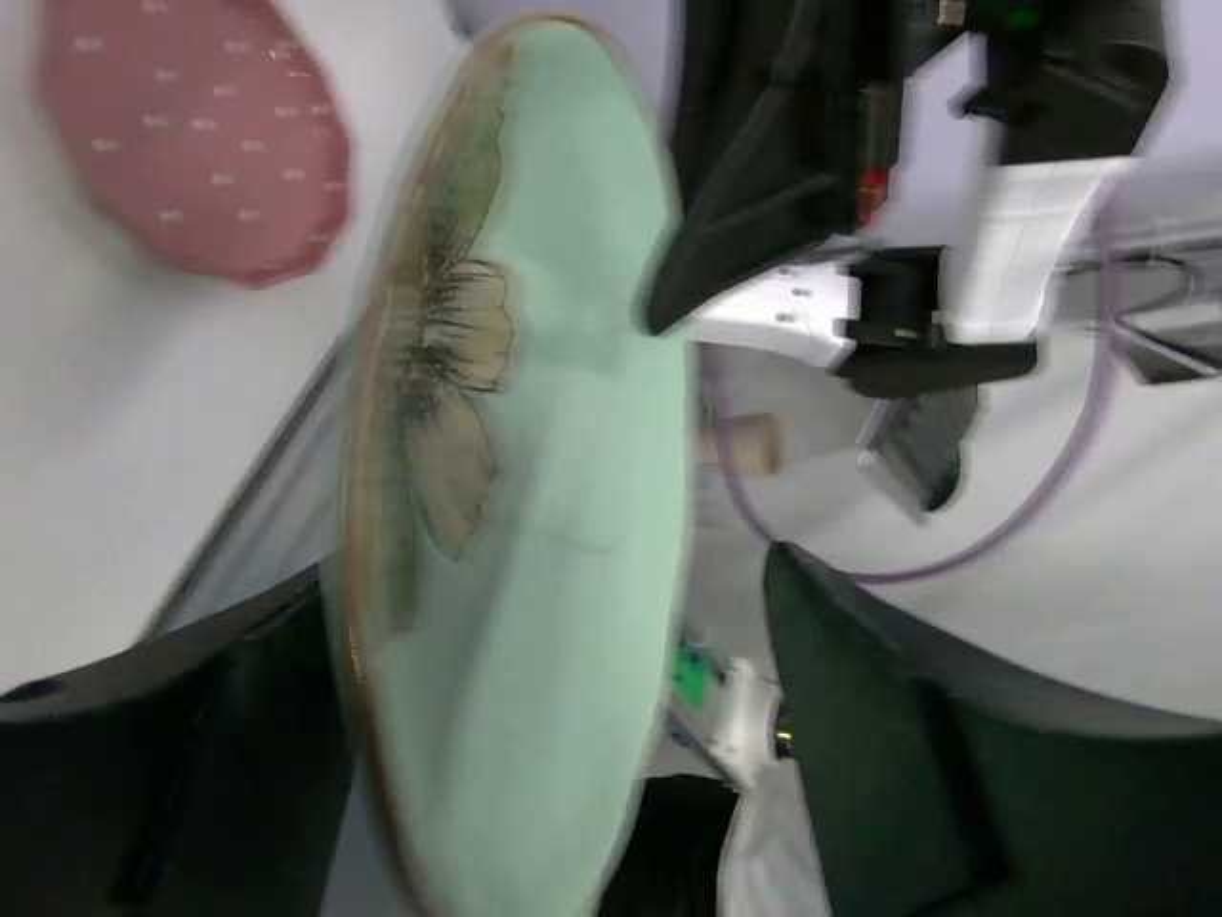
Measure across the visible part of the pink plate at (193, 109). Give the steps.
Real size ≈ 17.9 cm
Opposite edges: (67, 144), (348, 144)
Size in the image = 348 - 67 = 281 px
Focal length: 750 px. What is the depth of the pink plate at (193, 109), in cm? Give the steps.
Depth = focal length × real size / size in the image = 750 × 17.9 / 281 = 47.8 cm
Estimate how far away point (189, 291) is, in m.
0.44
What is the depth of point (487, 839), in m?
0.13
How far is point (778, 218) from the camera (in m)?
0.25
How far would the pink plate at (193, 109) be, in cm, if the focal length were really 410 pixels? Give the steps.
Depth = focal length × real size / size in the image = 410 × 17.9 / 281 = 26.1 cm
